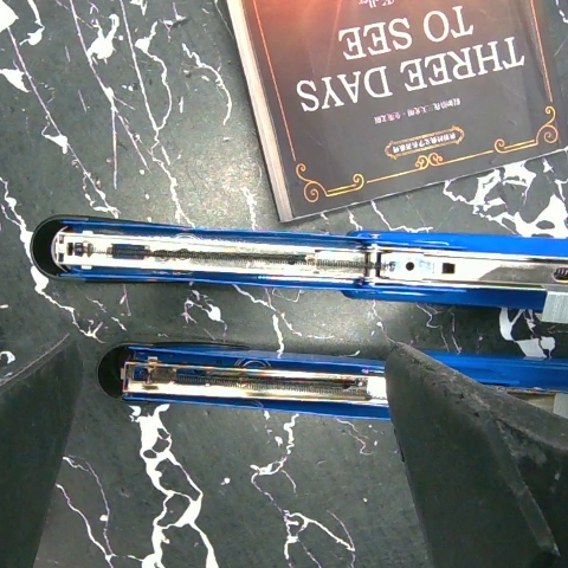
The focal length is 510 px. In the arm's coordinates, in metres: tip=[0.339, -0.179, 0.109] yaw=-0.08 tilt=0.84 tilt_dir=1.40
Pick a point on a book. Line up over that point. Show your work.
Book: at (405, 97)
Going straight down, the gripper lands at: (213, 317)
Gap right in the image ≈ 0.086 m
Gap up in the image ≈ 0.100 m
Image right, in the arm's axes = (cos(yaw), sin(yaw)) = (cos(-0.08), sin(-0.08)) = (0.997, -0.080)
Image up, in the arm's axes = (-sin(yaw), cos(yaw)) = (0.080, 0.997)
Move = gap right × image right + gap up × image up = 0.086 × (0.997, -0.080) + 0.100 × (0.080, 0.997) = (0.094, 0.093) m
Target = tip + move = (0.339, -0.179) + (0.094, 0.093) = (0.433, -0.086) m
Length of the move = √(0.094² + 0.093²) = 0.132 m
Already lined up (within 0.02 m)? 0.132 ≥ 0.02, so no
